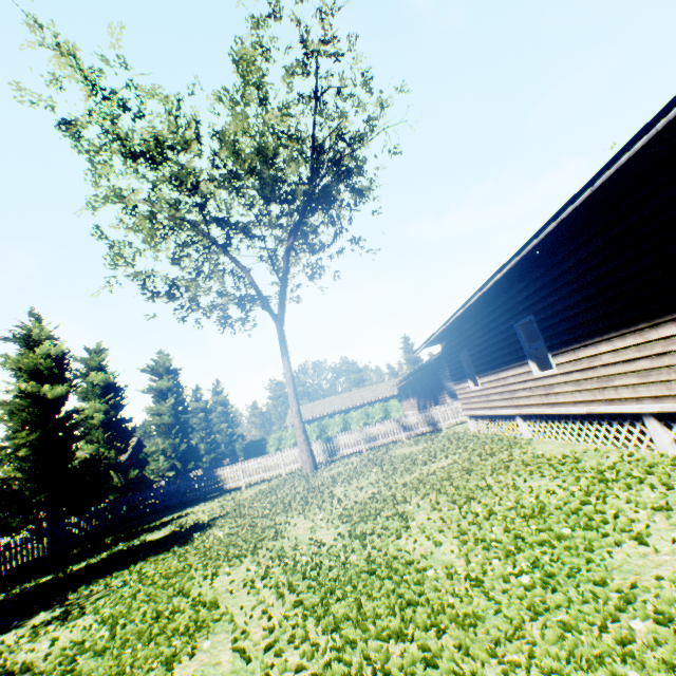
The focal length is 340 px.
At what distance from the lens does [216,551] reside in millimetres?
8211

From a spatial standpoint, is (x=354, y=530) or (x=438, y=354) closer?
(x=354, y=530)

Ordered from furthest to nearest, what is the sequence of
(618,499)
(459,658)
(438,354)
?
(438,354) > (618,499) > (459,658)

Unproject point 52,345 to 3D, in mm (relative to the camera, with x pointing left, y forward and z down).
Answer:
(15704, 18578, 435)

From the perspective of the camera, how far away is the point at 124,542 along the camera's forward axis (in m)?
12.6

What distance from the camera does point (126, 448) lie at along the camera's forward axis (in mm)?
24422

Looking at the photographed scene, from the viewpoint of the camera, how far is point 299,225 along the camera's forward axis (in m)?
20.5

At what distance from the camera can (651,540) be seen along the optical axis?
12.7 ft

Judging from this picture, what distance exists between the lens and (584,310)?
704 centimetres

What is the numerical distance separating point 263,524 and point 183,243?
1590 centimetres

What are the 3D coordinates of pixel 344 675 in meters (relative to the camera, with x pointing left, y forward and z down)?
(-0.06, 3.10, 3.09)

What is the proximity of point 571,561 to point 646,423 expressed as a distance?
4073mm

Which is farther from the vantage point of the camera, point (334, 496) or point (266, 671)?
point (334, 496)

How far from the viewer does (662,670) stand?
7.75 feet

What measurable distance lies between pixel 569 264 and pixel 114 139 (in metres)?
16.2

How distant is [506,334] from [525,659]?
8874mm

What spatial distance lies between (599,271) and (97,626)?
11.1 meters

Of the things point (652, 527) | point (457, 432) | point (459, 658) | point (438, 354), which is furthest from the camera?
point (438, 354)

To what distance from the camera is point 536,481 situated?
22.3 feet

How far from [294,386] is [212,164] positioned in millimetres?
11884

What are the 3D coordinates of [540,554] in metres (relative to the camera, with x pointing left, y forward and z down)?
(-2.47, 4.12, 2.64)

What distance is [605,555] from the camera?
385 cm

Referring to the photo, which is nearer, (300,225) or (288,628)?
(288,628)
